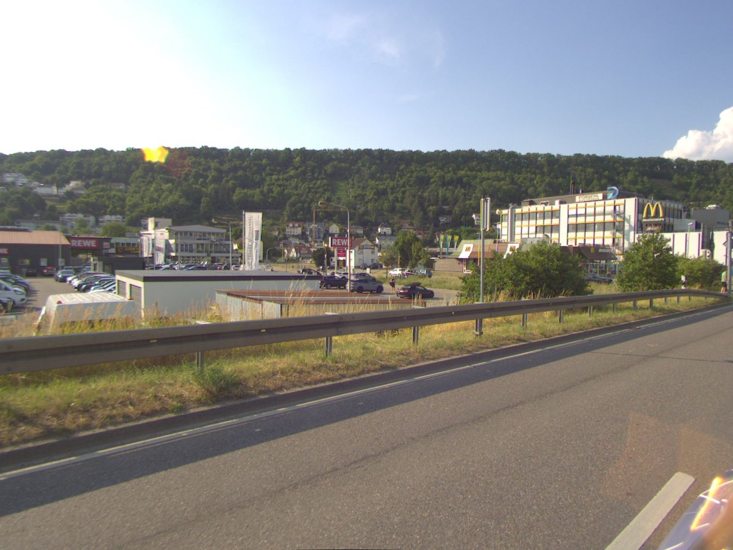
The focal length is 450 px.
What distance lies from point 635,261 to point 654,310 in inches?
664

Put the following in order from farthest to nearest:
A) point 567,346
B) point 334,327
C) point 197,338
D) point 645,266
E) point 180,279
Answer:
point 645,266 → point 180,279 → point 567,346 → point 334,327 → point 197,338

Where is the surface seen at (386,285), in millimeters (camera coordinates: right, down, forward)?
(2802, 1386, 64010)

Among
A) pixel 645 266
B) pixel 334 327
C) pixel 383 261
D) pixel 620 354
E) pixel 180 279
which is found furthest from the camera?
pixel 383 261

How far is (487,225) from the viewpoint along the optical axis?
30.9 ft

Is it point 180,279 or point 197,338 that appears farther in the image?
point 180,279

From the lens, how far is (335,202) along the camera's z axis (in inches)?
822

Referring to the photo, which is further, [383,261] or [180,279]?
[383,261]

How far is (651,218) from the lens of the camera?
73.2 meters

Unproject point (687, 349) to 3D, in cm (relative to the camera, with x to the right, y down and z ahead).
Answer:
(623, 138, 911)

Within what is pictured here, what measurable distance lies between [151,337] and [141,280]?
639 inches

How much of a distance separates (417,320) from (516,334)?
3.01 meters

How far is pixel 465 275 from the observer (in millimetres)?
18843

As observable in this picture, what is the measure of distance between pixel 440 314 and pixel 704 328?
8.88m

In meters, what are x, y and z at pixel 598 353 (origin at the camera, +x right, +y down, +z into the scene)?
(4.19, 1.36, 8.42)

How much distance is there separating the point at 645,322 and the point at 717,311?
6578mm

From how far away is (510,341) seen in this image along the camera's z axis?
892cm

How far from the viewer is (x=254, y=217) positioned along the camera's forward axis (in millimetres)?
32126

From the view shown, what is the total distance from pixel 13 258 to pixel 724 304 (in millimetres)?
89272

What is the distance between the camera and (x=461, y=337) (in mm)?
8942

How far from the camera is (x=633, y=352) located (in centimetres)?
867

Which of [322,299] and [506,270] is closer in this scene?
[322,299]

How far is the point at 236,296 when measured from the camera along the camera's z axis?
51.1 feet
